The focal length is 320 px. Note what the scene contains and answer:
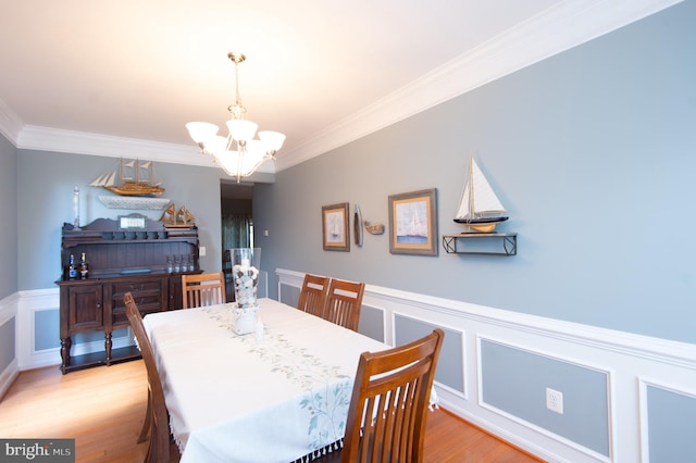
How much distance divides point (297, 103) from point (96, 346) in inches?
138

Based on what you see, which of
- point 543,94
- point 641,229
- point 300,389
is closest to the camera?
point 300,389

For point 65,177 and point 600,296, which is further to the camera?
point 65,177

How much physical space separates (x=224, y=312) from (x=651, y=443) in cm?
246

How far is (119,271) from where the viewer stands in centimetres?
370

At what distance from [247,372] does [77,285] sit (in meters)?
2.91

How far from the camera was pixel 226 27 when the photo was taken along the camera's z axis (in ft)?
5.88

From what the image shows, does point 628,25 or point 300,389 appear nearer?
point 300,389

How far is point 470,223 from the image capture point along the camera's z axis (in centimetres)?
207

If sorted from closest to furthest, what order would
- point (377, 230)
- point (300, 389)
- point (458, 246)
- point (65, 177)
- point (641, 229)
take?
point (300, 389), point (641, 229), point (458, 246), point (377, 230), point (65, 177)

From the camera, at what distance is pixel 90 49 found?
1.95 m

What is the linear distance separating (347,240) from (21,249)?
11.0 ft

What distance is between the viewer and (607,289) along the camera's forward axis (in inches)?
63.2

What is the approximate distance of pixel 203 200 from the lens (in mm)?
4277

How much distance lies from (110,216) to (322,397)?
12.3 ft

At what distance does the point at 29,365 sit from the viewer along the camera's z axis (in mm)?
3322

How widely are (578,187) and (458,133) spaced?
846 mm

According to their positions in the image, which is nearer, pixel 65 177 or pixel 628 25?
pixel 628 25

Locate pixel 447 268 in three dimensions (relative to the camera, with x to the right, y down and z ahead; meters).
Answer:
(0.72, 0.27, 2.36)

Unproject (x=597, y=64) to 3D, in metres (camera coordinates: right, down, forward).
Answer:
(1.25, -0.84, 1.62)

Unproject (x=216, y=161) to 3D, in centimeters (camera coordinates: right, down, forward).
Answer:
(-88, -47, 217)

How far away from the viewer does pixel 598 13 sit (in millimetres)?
1596

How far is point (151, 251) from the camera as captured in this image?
3.90 meters
